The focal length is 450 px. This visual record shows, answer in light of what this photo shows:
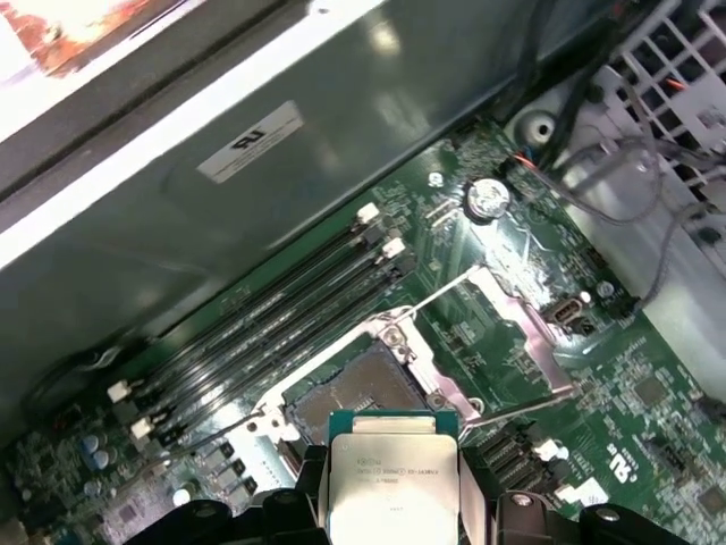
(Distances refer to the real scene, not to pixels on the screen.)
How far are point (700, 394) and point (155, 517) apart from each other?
27.3 centimetres

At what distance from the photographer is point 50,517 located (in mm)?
212

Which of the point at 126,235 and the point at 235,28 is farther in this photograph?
the point at 126,235

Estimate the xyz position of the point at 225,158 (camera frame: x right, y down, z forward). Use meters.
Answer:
(-0.037, -0.032, 0.119)

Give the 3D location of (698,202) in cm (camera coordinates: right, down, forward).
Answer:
(17.4, -3.9, 23.0)

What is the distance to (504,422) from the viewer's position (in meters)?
0.218

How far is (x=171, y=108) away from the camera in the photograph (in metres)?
0.079

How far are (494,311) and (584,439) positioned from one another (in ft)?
0.247

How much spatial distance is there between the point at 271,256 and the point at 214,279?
31 mm

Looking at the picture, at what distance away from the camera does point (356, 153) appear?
18.1cm

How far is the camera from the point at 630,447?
0.215 meters

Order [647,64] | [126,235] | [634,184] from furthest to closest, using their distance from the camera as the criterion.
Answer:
[634,184], [647,64], [126,235]

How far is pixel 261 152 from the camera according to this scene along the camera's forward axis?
0.129 meters

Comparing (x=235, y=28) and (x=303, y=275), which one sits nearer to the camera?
(x=235, y=28)

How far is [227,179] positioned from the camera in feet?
0.430

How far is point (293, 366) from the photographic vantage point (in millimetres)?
221

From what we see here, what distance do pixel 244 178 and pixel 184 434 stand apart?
5.68 inches
